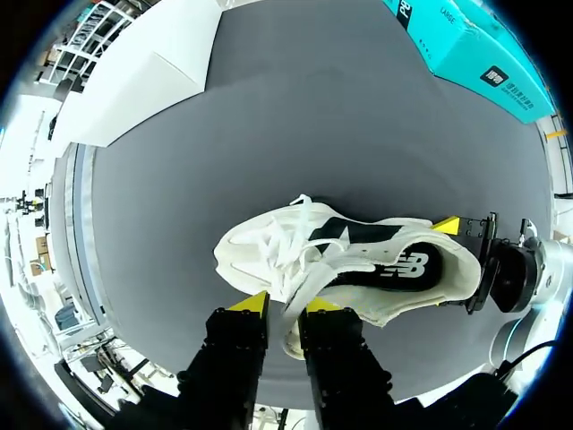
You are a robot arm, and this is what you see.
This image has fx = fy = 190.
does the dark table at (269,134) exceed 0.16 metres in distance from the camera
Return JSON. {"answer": true}
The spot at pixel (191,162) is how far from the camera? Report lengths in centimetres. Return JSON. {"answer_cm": 26.0}
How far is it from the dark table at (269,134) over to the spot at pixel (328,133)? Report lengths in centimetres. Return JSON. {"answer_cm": 7.8}
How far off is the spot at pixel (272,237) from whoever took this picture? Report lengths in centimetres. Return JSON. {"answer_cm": 18.4}
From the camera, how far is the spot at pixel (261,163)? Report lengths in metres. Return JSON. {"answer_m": 0.239}
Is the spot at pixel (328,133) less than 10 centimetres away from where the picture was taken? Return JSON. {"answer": false}
